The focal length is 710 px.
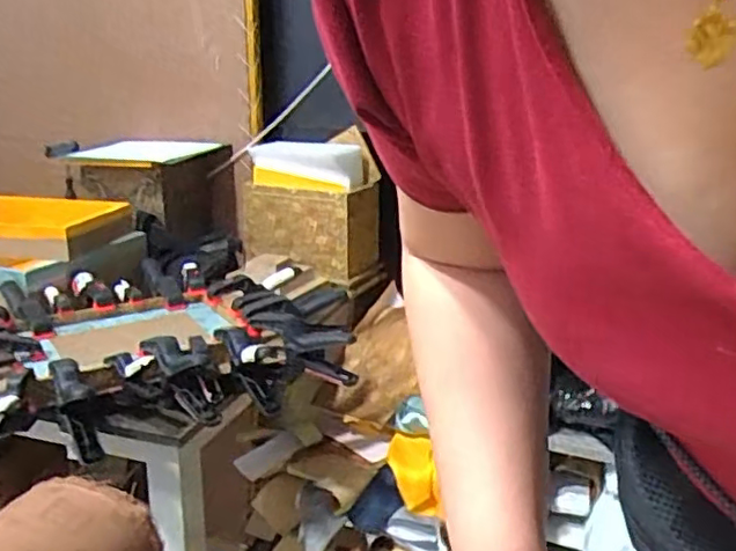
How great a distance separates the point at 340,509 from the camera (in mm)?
1094

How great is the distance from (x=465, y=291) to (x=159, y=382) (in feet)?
1.83

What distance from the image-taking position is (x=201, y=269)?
1.21m

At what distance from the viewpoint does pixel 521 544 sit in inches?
17.48

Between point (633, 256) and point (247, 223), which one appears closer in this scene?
point (633, 256)

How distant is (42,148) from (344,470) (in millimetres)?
913

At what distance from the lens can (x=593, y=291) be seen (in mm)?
253

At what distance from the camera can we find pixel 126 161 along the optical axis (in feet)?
4.53

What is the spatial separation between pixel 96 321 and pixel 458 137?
89.8cm

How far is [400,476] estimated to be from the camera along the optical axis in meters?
1.12

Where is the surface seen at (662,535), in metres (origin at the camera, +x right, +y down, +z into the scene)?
(0.158, 0.140, 0.382)

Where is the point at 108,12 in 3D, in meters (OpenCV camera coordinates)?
(-0.487, -0.493, 1.332)

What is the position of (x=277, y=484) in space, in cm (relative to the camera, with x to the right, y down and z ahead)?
(-15.8, 36.3, 123.5)

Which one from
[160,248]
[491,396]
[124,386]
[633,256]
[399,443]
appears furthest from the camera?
[160,248]

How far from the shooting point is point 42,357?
0.94 meters

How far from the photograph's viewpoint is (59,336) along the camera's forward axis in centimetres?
98.8

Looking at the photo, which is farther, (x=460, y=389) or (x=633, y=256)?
(x=460, y=389)

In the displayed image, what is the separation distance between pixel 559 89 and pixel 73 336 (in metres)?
0.92

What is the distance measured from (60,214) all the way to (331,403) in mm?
674

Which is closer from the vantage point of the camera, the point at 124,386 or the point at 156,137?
the point at 124,386

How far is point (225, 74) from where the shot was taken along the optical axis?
4.467 feet

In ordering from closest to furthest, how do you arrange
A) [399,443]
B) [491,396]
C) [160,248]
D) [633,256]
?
1. [633,256]
2. [491,396]
3. [399,443]
4. [160,248]

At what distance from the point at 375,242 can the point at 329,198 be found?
0.571 ft
